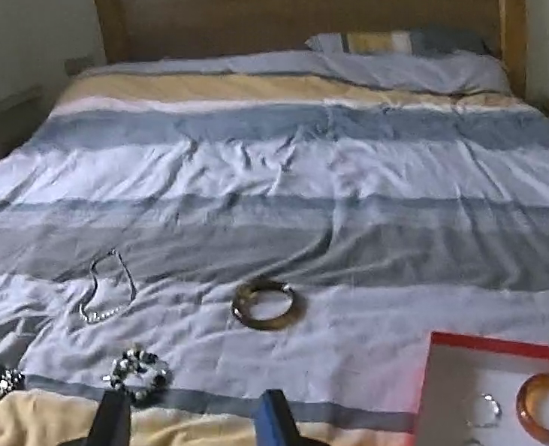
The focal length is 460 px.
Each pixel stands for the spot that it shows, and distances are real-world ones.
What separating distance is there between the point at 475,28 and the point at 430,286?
1.593 metres

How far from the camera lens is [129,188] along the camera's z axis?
2.868ft

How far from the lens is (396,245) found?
62.3 cm

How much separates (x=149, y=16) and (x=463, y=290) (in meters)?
1.844

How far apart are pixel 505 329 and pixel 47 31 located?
231.9 cm

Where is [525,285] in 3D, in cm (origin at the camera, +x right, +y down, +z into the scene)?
(31.7, 6.6, 51.3)

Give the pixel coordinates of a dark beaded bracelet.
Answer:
(139, 368)

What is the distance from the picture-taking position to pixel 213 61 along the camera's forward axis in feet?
5.455

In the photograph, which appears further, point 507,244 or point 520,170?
point 520,170

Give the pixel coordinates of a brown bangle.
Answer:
[268, 304]

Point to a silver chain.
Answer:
(107, 293)

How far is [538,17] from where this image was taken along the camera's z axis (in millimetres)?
1642

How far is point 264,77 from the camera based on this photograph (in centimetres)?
154.6

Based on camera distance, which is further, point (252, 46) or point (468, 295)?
point (252, 46)

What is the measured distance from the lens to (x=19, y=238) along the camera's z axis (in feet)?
2.332

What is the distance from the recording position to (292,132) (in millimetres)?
1130

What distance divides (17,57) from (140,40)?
659mm

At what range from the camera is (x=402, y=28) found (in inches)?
68.20

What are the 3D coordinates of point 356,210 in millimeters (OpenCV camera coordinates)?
(130, -21, 728)

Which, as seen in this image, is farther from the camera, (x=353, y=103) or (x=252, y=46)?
(x=252, y=46)

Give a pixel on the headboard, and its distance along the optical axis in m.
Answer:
(306, 2), 1.751 m
